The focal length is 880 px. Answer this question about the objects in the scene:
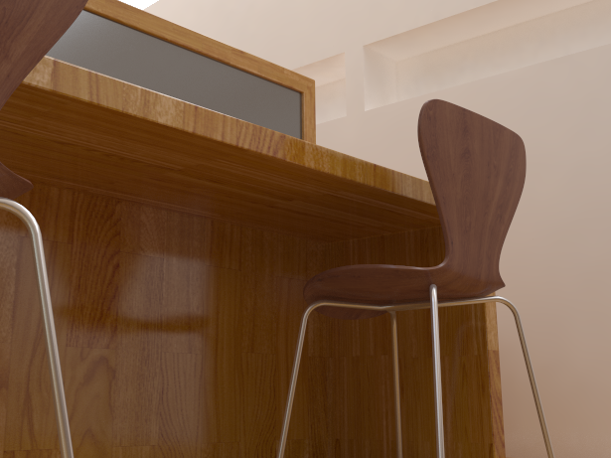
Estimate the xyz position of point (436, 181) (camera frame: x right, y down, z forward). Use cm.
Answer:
(23, -9, 158)

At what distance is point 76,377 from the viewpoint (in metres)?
1.66

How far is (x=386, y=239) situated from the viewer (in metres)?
2.16

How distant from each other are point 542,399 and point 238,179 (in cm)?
145

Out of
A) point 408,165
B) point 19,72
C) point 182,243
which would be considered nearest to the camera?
point 19,72

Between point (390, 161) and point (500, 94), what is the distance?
1.51 feet

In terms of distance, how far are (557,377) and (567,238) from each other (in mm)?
407

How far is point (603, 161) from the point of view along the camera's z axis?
8.66 feet

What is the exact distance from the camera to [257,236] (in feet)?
6.89

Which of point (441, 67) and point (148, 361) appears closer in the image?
point (148, 361)

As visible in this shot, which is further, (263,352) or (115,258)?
(263,352)

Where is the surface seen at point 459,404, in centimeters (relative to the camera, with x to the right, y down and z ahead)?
(34, 38, 197)

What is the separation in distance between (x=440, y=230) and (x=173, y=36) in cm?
77

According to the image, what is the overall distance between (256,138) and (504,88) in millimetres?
1630

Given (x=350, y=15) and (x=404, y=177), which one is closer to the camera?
(x=404, y=177)

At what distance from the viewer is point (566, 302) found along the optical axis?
8.71ft

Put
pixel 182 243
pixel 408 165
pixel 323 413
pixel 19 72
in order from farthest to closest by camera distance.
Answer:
pixel 408 165, pixel 323 413, pixel 182 243, pixel 19 72

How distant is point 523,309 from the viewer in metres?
2.74

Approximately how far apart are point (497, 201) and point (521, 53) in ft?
5.10

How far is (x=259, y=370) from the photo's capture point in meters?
2.04

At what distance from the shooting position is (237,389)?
6.50 feet

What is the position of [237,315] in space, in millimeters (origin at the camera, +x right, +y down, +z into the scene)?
(-154, 196, 2012)

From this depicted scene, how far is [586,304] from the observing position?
8.58 feet
